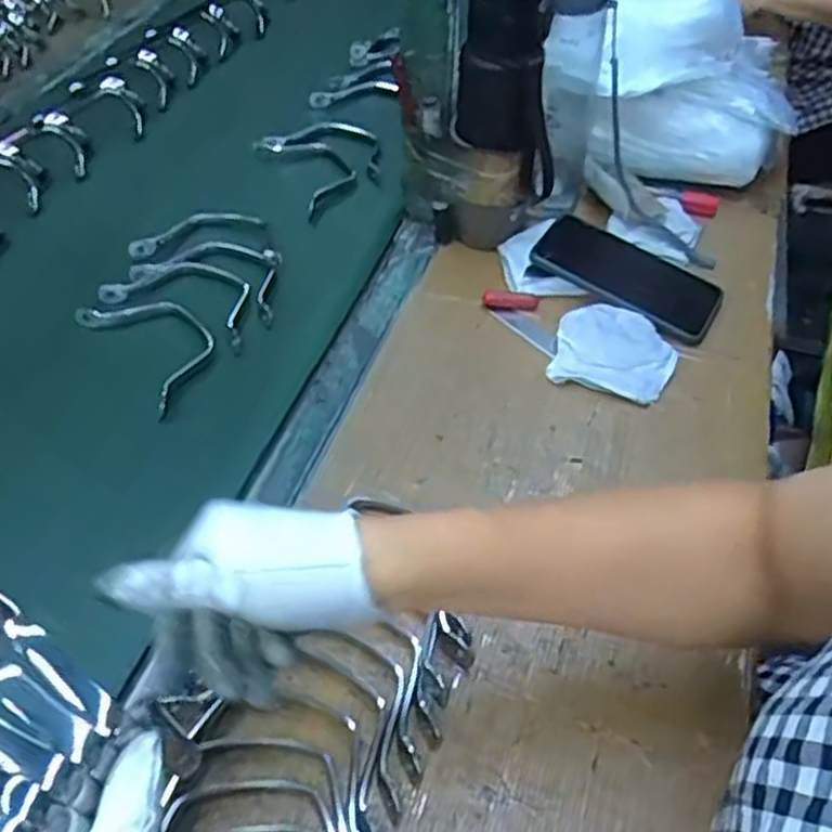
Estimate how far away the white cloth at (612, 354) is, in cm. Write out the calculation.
Edge pixels: (556, 336), (676, 366)
Real size across the view ≈ 10.2 cm
Size in pixels = √((676 − 556)² + (366 − 336)²) = 124 px
Focal length ≈ 790 px
Distance from the camera = focal length × real size ÷ size in pixels = 790 × 10.2 ÷ 124 = 65.0 cm
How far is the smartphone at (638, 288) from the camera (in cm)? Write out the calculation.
Edge pixels: (543, 235), (713, 320)
Real size across the view ≈ 16.9 cm
Size in pixels = √((713 − 543)² + (320 − 235)²) = 190 px
Distance from the camera = focal length × real size ÷ size in pixels = 790 × 16.9 ÷ 190 = 70.3 cm
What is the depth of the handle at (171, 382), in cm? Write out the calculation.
Edge pixels: (76, 310), (166, 417)
Real size across the view ≈ 11.5 cm
Size in pixels = √((166 − 76)² + (417 − 310)²) = 140 px
Distance from the camera = focal length × real size ÷ size in pixels = 790 × 11.5 ÷ 140 = 64.9 cm
